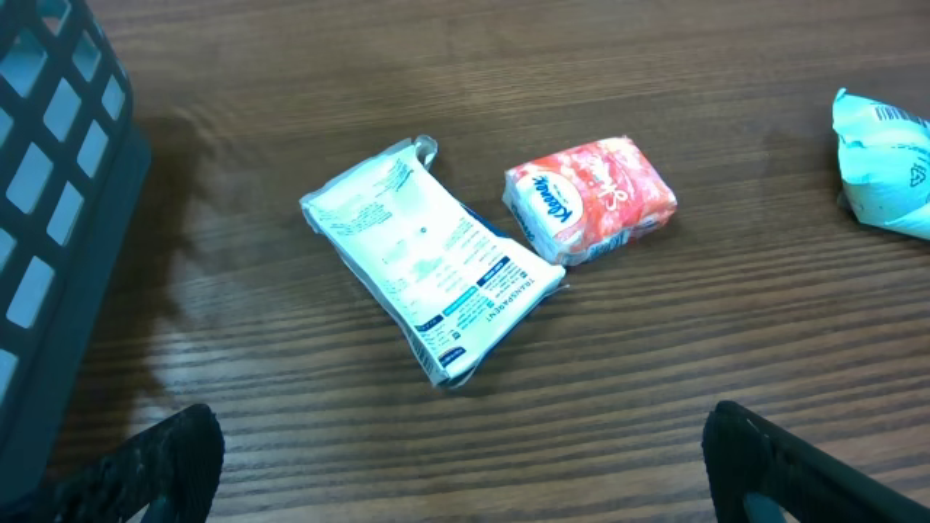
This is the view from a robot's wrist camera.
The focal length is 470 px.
[request] Follow the gripper's pointing line: does it get within 0.041m of the white pouch at [454, 278]? (yes/no)
[reply] yes
[request] What movement along the gripper's own three axes takes its tips to the teal packet at [882, 135]? Tell me briefly.
[reply] Estimate: 0.216m right, 0.025m up and 0.176m forward.
